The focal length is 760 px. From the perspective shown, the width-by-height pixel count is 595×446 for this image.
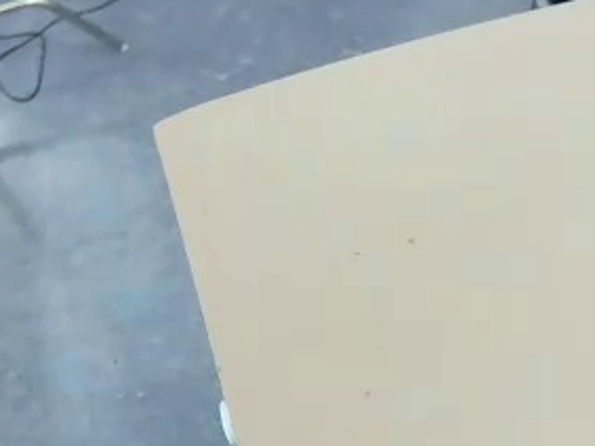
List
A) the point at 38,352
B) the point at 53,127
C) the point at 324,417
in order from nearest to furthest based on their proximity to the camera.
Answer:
the point at 324,417, the point at 38,352, the point at 53,127

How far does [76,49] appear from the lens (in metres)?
1.77

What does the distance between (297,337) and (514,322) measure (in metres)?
0.12

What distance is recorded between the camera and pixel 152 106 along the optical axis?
165.8 centimetres

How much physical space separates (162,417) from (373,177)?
96.9 cm

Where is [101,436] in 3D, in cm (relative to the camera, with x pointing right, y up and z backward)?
(-34.9, -38.6, -130.8)

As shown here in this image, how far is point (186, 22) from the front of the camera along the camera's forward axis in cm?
177.5

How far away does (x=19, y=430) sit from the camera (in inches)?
52.03

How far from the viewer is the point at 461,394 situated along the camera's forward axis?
1.320 feet

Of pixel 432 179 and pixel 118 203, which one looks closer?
pixel 432 179

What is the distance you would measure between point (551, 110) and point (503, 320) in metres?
0.15

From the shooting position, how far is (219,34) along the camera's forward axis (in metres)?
1.74

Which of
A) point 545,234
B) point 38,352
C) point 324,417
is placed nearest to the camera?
point 324,417

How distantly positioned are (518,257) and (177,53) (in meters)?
1.41

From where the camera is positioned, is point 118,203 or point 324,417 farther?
point 118,203

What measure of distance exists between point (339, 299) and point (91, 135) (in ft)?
4.31

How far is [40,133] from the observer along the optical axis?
1.66 metres

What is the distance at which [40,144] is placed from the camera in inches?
64.59

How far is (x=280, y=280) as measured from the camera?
0.44m

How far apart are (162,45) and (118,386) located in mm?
823

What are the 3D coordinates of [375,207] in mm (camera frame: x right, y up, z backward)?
(48, 10, -463)

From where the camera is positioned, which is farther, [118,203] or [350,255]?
[118,203]

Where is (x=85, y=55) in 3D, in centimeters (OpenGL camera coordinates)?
(-49.8, 41.0, -175.6)
